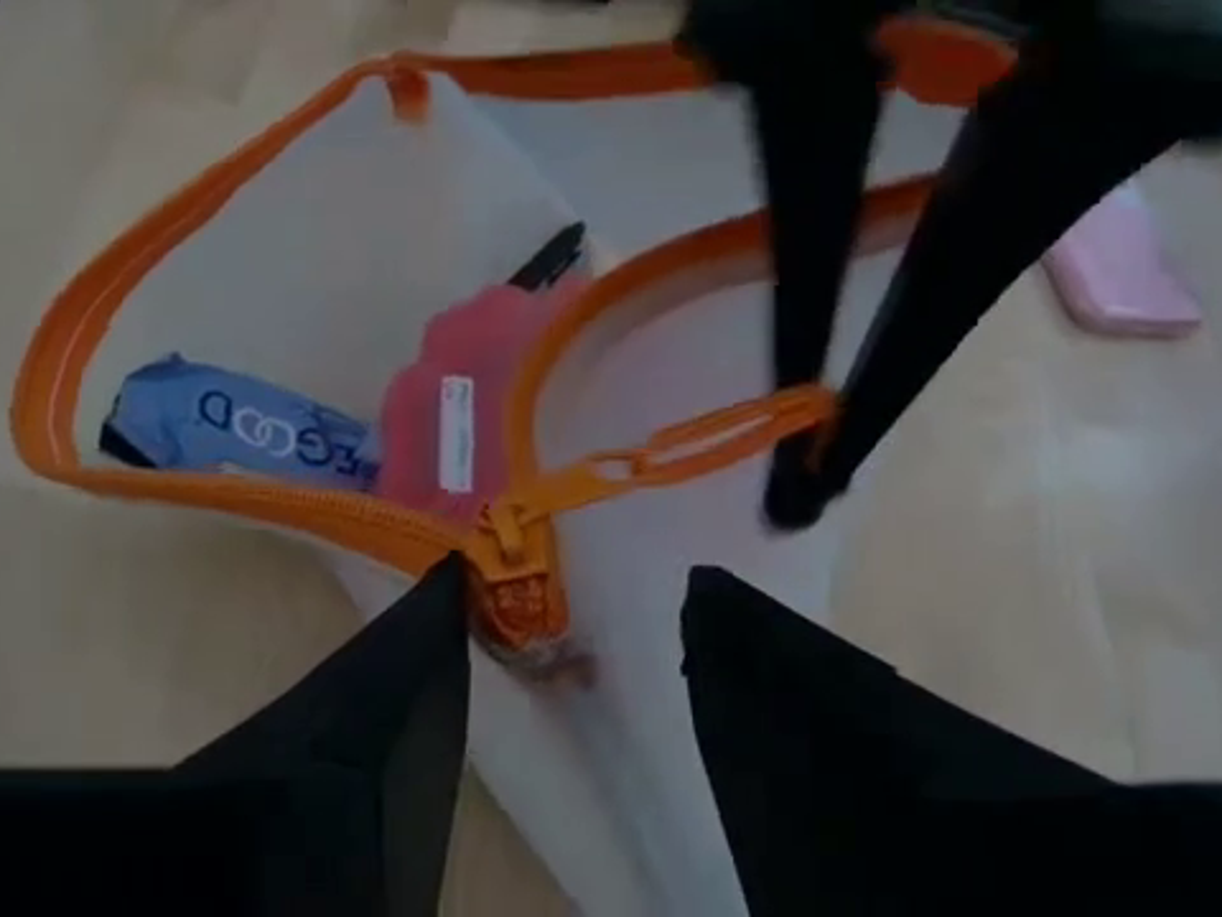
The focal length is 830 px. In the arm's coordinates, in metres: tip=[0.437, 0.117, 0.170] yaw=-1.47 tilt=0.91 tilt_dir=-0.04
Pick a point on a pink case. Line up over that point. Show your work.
Pink case: at (1126, 296)
Where the gripper would land: (565, 617)
Error right in the picture ≈ 0.337 m
Error up in the picture ≈ 0.241 m
Picture right, in the arm's axes = (cos(yaw), sin(yaw)) = (cos(-1.47), sin(-1.47)) = (0.101, -0.995)
Picture up, in the arm's axes = (-sin(yaw), cos(yaw)) = (0.995, 0.101)
Move = error right · picture right + error up · picture up = 0.337 · (0.101, -0.995) + 0.241 · (0.995, 0.101) = (0.274, -0.311) m
Goal = tip + move = (0.437, 0.117) + (0.274, -0.311) = (0.711, -0.194) m
Length of the move = √(0.274² + (-0.311)²) = 0.414 m
Already lined up (within 0.02 m)? 0.414 ≥ 0.02, so no
